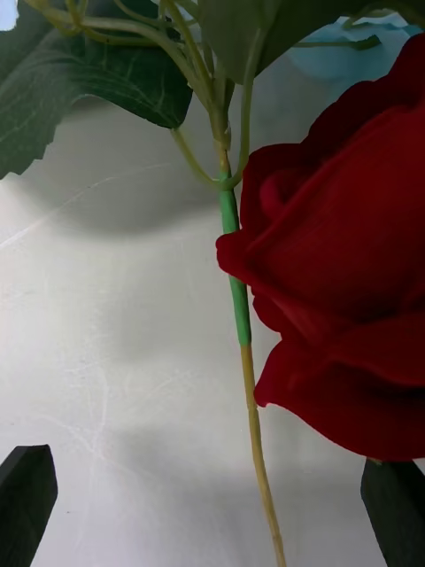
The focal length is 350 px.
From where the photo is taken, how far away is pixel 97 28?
0.09m

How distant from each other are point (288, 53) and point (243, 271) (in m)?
0.09

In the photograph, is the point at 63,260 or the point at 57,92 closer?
the point at 57,92

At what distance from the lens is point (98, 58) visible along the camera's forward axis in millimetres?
91

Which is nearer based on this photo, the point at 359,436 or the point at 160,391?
the point at 359,436

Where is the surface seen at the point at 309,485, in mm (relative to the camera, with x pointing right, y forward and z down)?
(38, 134, 78)

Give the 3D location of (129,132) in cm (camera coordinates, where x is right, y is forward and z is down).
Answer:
(-3.0, 12.7, -5.6)

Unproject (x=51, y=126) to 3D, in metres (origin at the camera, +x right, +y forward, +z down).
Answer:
(-0.037, 0.080, -0.037)

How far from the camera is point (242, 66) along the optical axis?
7.5cm

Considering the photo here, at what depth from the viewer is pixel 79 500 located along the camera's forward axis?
14.9cm

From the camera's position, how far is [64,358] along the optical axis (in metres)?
0.14

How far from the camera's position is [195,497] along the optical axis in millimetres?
141

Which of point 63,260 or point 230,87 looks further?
point 63,260

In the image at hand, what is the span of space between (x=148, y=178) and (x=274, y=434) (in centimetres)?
10.8

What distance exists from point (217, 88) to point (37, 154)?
46 mm

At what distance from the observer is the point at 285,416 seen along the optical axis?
0.13 m

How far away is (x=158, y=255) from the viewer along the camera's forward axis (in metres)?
0.13

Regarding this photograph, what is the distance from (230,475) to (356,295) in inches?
4.25

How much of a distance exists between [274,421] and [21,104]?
5.16 inches

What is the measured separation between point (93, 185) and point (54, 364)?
75 millimetres

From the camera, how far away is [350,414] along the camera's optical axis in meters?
0.06
